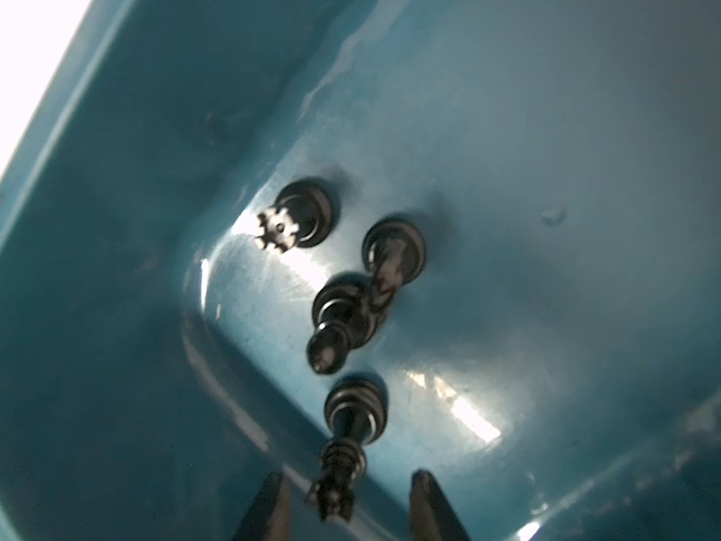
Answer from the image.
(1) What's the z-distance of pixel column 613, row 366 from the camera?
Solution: It's roughly 12.2 centimetres from the lens.
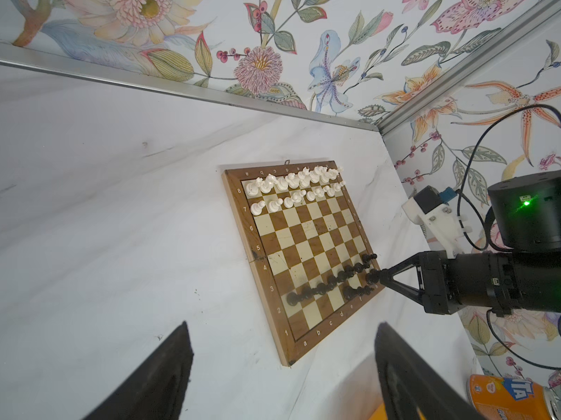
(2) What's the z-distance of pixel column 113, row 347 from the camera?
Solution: It's roughly 21.2 centimetres from the lens.
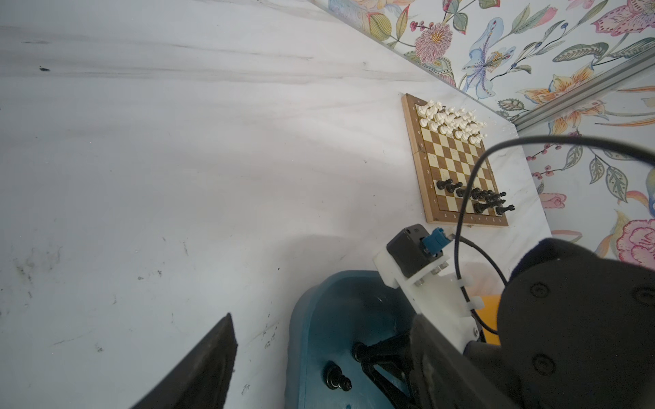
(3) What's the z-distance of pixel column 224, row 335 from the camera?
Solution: It's roughly 8.5 centimetres from the lens.
